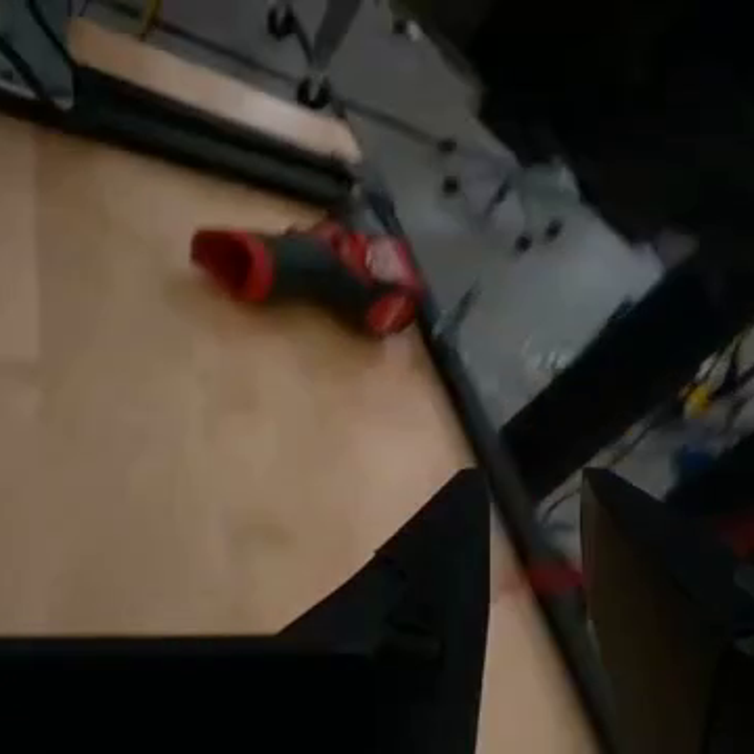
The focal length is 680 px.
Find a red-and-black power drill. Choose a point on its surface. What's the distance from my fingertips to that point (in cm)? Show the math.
Where the fingertips would meet: pixel (537, 496), depth: about 10.9 cm
Red-and-black power drill: pixel (331, 264), depth: about 52.2 cm
Forward = object depth - fingertip depth = 52.2 - 10.9 = 41.3 cm
Right of the fingertips: about -11.7 cm
Down from the fingertips: about -10.7 cm
Total distance = sqrt(forward^2 + right^2 + down^2) = sqrt(41.3^2 + (-11.7)^2 + (-10.7)^2) = 44.2 cm
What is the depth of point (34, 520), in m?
0.318
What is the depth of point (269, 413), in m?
0.448
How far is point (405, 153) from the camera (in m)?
2.810
